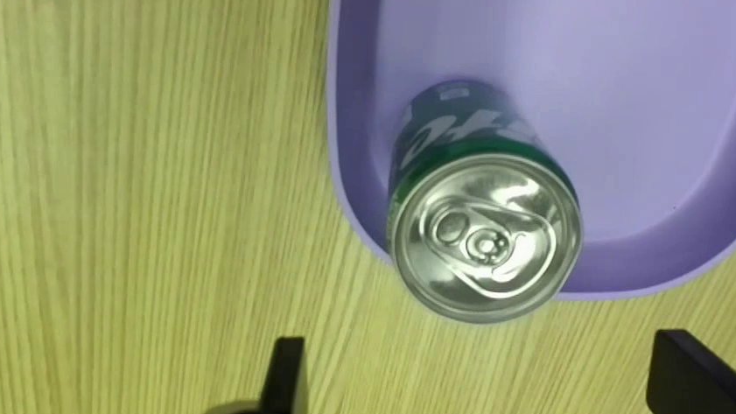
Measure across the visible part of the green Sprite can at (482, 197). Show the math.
Real size ≈ 5.3 cm
Edges: (395, 264), (545, 150)
Size in the image = √((545 − 395)² + (264 − 150)²) = 188 px
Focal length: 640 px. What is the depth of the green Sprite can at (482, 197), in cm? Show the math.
Distance from the camera = focal length × real size / size in the image = 640 × 5.3 / 188 = 18.0 cm
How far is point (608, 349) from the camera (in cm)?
32.7
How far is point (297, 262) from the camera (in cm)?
30.6
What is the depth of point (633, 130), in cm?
27.2
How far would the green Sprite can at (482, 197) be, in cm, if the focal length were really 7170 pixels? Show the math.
Distance from the camera = focal length × real size / size in the image = 7170 × 5.3 / 188 = 202.1 cm
